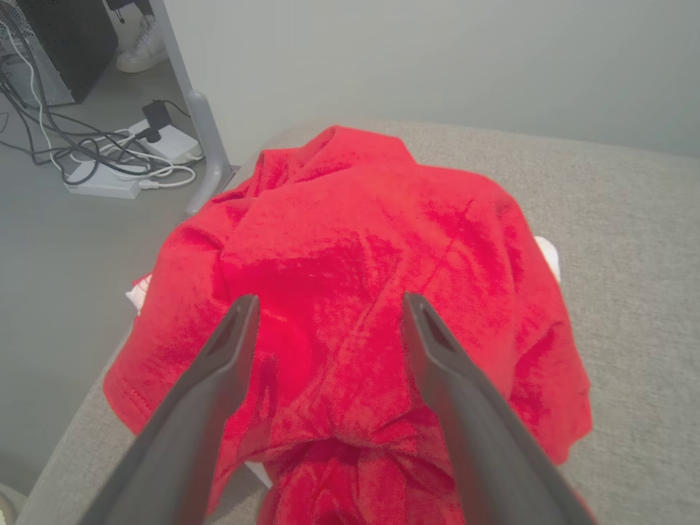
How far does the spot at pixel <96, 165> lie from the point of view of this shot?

91.9 centimetres

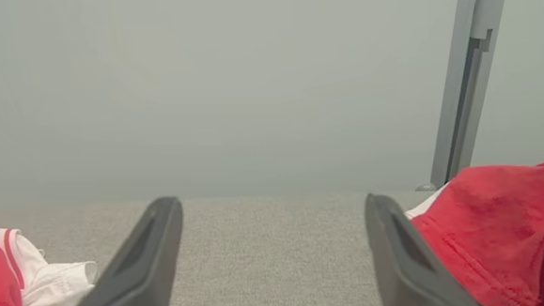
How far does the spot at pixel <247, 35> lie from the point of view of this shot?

67.8 centimetres

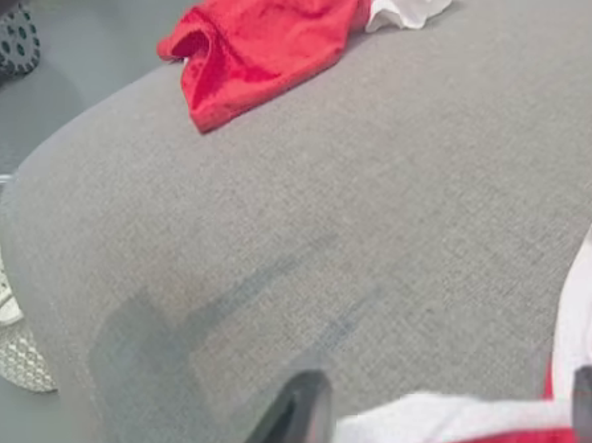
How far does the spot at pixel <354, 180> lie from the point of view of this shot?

32.5 centimetres

